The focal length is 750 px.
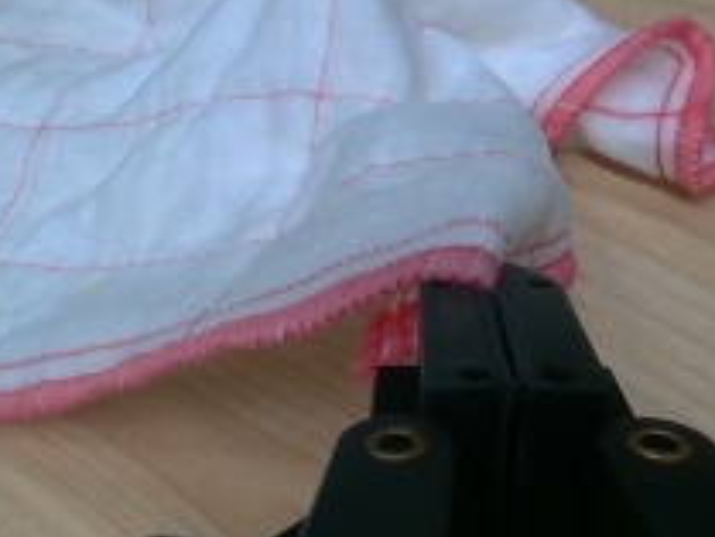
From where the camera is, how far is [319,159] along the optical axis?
0.576 ft

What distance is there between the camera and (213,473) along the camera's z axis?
0.161 m

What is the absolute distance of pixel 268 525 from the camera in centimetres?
15.2

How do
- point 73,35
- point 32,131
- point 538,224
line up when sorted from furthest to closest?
point 73,35 > point 32,131 > point 538,224

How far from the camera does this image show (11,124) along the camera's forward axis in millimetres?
225

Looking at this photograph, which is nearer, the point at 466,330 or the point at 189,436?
the point at 466,330

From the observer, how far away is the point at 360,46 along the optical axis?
183 millimetres

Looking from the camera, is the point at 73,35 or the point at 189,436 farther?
the point at 73,35

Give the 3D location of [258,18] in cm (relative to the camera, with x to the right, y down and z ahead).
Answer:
(-2.6, -6.6, 20.2)

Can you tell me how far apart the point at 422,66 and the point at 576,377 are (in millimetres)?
128

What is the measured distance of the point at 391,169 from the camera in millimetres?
144

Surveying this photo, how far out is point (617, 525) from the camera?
0.066 meters

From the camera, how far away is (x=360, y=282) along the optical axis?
117mm

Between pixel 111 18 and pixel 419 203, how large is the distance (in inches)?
6.56

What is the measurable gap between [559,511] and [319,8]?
0.145 m

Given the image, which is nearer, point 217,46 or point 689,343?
point 689,343

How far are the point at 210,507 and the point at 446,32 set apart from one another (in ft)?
0.436

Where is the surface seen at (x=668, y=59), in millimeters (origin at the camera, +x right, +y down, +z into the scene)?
(81, -54, 189)

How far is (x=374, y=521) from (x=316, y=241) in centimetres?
8.2

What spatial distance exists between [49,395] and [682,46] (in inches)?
6.91

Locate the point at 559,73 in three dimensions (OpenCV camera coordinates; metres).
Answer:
(0.053, -0.051, 0.194)

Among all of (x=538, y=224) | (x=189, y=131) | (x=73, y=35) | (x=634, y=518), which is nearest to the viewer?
(x=634, y=518)

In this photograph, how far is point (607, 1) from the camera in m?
0.245
